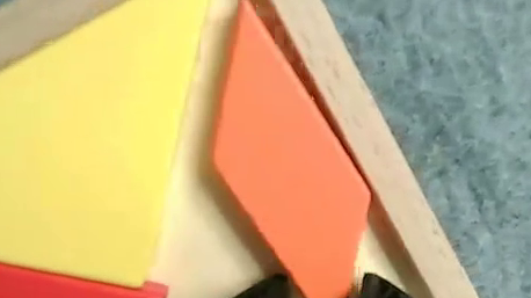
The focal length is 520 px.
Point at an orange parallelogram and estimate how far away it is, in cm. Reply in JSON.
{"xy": [283, 162], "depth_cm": 11.1}
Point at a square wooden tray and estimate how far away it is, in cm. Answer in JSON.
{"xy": [341, 101], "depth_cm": 11.3}
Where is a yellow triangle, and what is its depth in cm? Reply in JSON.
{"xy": [70, 158], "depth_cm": 10.2}
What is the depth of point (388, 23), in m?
0.120
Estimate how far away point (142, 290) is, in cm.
11.1
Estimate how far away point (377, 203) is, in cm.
12.0
